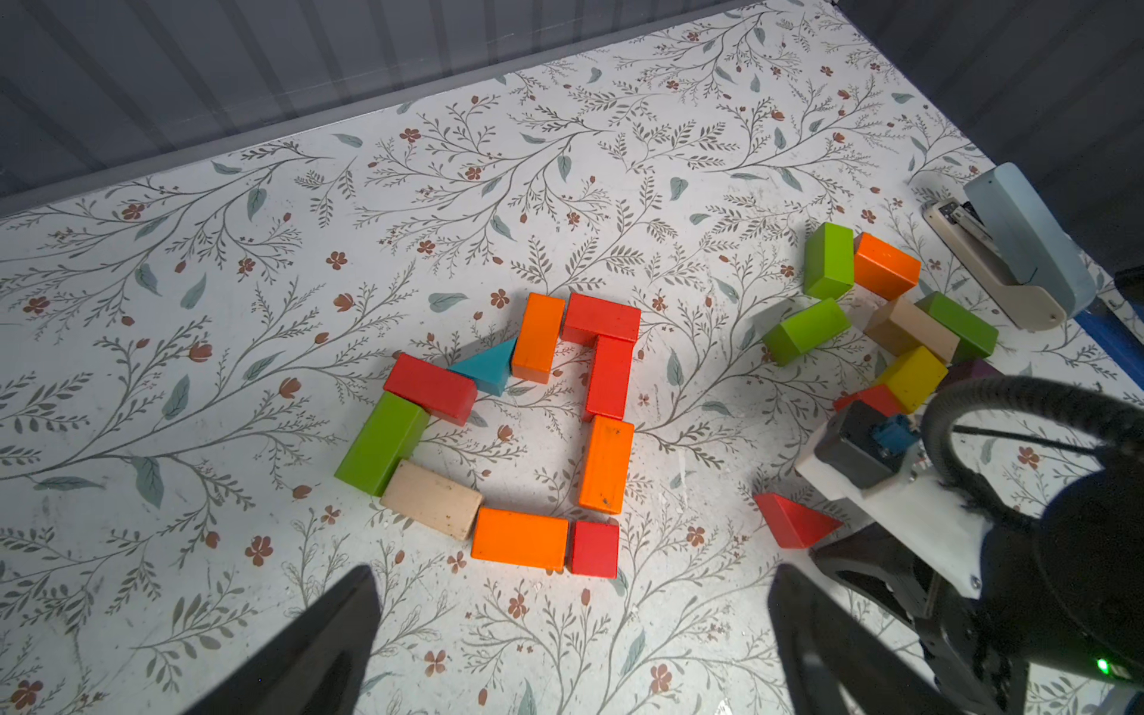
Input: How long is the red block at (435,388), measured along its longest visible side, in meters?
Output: 0.062 m
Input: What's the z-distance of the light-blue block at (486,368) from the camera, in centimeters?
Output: 29.4 cm
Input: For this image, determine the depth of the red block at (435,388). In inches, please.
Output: 11.2 in
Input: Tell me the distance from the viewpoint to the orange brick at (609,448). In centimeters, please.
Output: 28.2 cm
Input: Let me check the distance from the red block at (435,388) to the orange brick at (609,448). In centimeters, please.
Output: 13.0 cm
